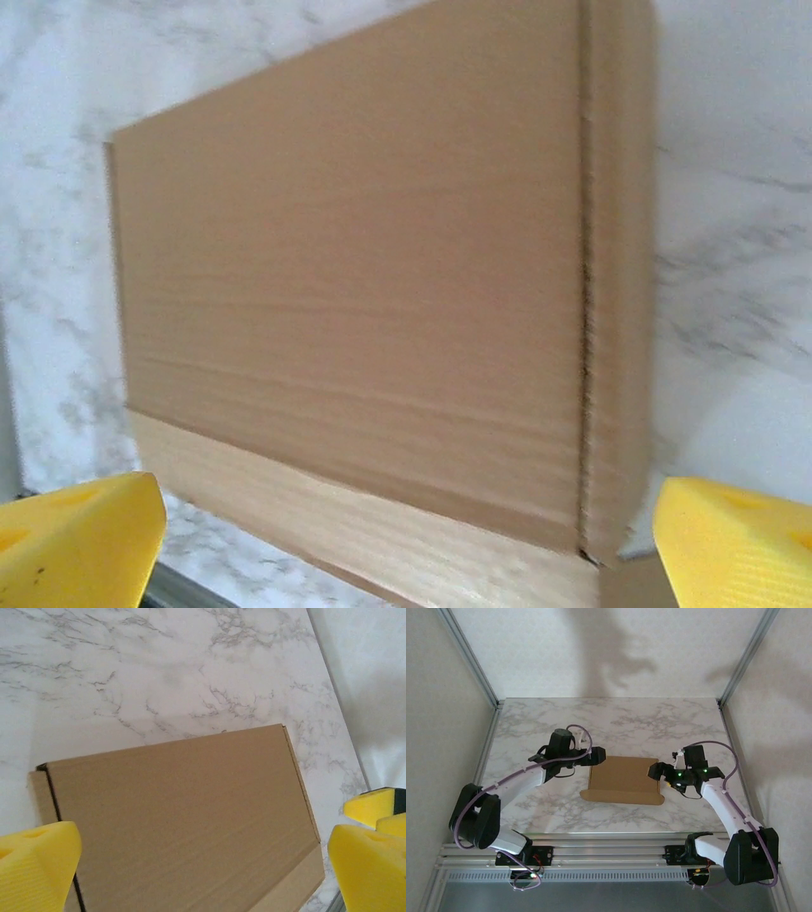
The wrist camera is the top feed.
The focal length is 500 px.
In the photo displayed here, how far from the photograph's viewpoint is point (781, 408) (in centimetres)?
14.8

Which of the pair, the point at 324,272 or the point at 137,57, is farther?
the point at 137,57

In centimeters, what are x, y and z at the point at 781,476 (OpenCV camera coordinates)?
(11.4, 5.1, 15.0)

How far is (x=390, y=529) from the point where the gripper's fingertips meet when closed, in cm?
9.1

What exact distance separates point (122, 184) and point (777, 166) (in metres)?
0.290

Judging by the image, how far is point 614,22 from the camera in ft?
0.409

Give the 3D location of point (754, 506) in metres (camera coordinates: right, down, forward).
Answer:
(0.054, 0.031, 0.076)

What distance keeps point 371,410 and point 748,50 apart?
0.524 ft

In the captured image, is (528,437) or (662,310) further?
(662,310)

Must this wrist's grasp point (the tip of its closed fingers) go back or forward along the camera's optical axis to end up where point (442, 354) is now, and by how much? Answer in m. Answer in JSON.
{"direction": "forward", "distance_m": 0.061}

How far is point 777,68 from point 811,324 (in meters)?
0.074

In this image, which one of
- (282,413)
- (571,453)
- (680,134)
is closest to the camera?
(571,453)

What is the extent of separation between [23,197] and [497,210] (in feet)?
1.928

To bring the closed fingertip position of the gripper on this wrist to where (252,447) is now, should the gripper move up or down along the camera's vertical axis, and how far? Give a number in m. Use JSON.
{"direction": "down", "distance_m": 0.024}

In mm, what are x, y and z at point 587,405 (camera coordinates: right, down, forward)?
(48, 26, 131)

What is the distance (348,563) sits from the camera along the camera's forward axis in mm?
191

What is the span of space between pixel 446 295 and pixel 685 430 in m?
0.093

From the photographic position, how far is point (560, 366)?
0.134 m

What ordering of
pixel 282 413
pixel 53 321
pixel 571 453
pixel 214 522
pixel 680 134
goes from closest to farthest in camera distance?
1. pixel 571 453
2. pixel 680 134
3. pixel 282 413
4. pixel 214 522
5. pixel 53 321

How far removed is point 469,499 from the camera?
0.153 m

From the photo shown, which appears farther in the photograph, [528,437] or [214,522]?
[214,522]

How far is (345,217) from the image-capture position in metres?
0.172

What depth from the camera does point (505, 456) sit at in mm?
145

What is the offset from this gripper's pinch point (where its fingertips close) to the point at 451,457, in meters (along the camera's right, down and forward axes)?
(0.014, 0.011, 0.063)

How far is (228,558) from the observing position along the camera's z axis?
1.136ft

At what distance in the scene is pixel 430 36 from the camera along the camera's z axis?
5.76 inches

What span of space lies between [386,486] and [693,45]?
0.173m
